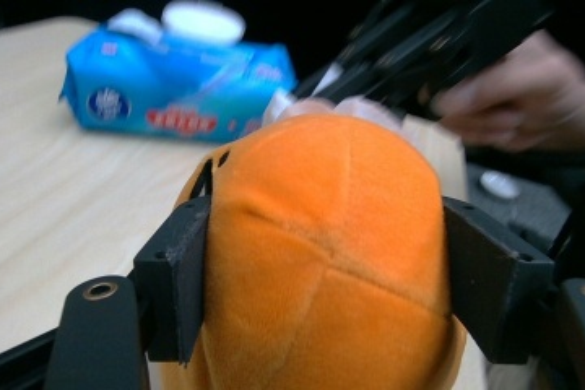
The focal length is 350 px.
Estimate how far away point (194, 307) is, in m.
0.079
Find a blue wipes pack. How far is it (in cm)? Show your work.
Location: (171, 85)
Endpoints: (173, 135), (184, 39)
Span in pixels = √((184 − 173)² + (135 − 39)²) = 97 px
Real span ≈ 8.9 cm
Depth = focal length × real span ÷ span in pixels = 350 × 8.9 ÷ 97 = 32.1 cm
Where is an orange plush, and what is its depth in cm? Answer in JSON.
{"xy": [329, 317], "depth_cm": 7.5}
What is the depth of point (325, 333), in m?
0.075
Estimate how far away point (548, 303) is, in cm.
6.8
